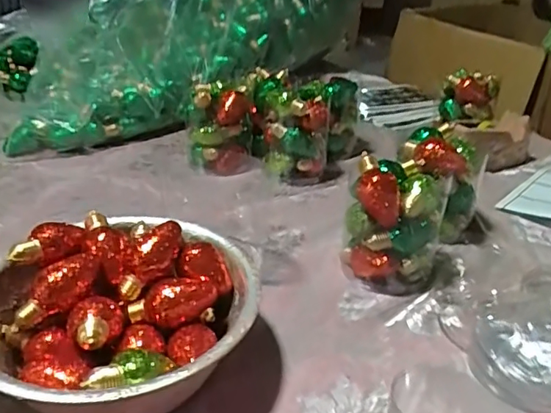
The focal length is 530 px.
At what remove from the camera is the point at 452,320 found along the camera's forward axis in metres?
0.660

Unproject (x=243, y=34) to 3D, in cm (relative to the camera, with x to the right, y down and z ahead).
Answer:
(-9.3, -50.1, 152.6)

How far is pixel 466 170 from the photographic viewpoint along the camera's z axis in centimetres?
79.2

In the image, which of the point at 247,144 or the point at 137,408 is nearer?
the point at 137,408

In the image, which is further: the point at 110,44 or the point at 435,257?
the point at 110,44

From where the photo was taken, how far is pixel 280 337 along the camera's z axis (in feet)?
2.037

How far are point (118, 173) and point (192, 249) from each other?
0.491 m

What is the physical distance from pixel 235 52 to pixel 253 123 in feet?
1.687

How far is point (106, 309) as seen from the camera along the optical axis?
0.525 metres

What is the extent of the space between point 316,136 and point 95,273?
1.922 feet

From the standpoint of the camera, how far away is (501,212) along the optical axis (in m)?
0.940

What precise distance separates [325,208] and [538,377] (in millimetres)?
427

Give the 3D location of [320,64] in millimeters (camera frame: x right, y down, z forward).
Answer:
(156, -492, 1816)

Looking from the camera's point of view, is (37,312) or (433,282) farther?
(433,282)

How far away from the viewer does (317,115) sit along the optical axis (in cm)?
98.1

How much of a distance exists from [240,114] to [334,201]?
28.2 centimetres

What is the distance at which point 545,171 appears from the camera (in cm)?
109.4

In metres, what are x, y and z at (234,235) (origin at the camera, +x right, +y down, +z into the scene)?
(-0.064, 0.046, 0.823)

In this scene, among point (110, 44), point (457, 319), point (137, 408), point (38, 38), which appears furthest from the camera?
point (110, 44)

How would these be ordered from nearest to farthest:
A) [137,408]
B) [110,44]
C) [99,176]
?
[137,408] → [99,176] → [110,44]

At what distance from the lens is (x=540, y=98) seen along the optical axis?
5.153ft

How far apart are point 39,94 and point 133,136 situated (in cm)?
29.2

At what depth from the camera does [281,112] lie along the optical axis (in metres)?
1.018
